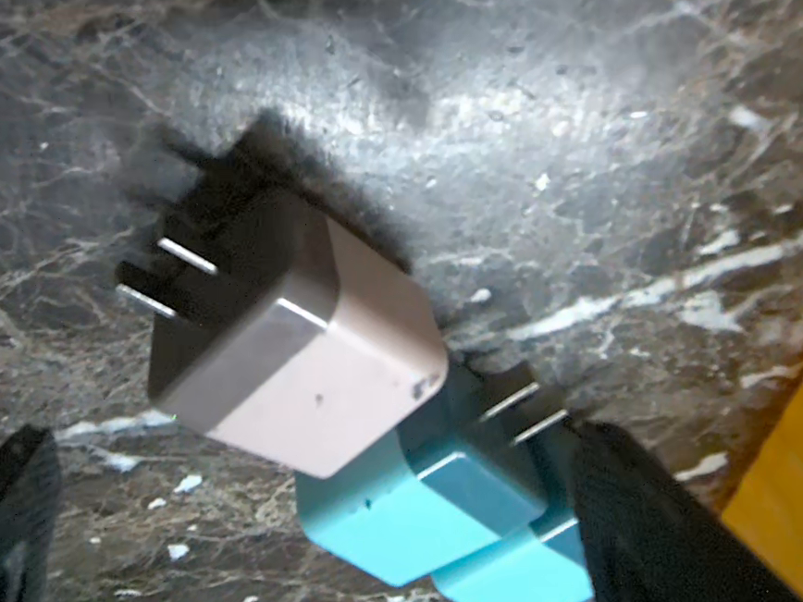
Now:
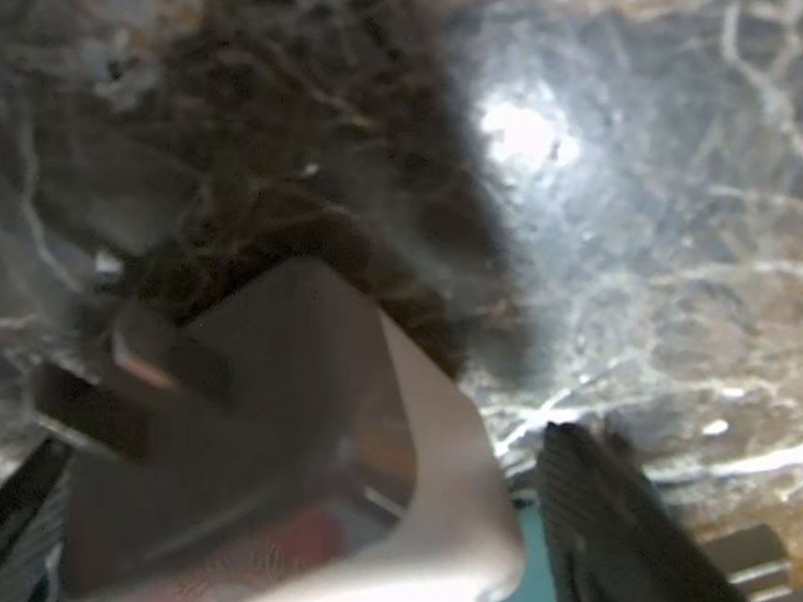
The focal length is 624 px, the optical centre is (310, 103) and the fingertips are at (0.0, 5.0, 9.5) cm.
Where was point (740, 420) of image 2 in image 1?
[498, 285]
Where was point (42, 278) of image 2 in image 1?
out of view
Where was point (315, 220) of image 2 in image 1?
[63, 179]
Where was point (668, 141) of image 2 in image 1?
[267, 80]
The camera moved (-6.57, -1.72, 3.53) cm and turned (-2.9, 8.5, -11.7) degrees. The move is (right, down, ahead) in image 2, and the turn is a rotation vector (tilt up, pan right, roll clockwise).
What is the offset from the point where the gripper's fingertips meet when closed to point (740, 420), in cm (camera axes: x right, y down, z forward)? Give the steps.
Match in image 1: (498, 285)
Lens distortion: small
With the camera's turn undone = (498, 285) rotated by (2.9, -8.5, 11.7) degrees = (364, 270)
Parallax in x = 364 − 740 = -376 px
Pixels from centre = 364 − 310 = 54 px
Depth = (focal length × move right − pixels from centre × move ahead) / parallax = (624 × (-6.57) − 54 × 3.53) / (-376) = (-4099.68 − 190.62) / (-376) = -4290.3 / (-376) = 11.4 cm
Right of the camera ≈ 7.9 cm
Down from the camera ≈ 5.5 cm
Offset = (right, down, depth) − fingertips = (7.9, 5.5, 11.4) − (0.0, 5.0, 9.5) = (7.9, 0.5, 1.9) cm
Between the fingers? no
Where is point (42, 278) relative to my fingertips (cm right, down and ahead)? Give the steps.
Match in image 1: out of view, so can't triangulate
Depth ≈ 7.6 cm
Right of the camera = (x − centre x) × depth / focal length = (42 − 310) × 7.6 / 624 = -3.3 cm
Down from the camera = (y − centre y) × depth / focal length = (278 − 103) × 7.6 / 624 = 2.1 cm
Offset = (right, down, depth) − fingertips = (-3.3, 2.1, 7.6) − (0.0, 5.0, 9.5) = (-3.3, -2.9, -1.9) cm
Between the fingers? no
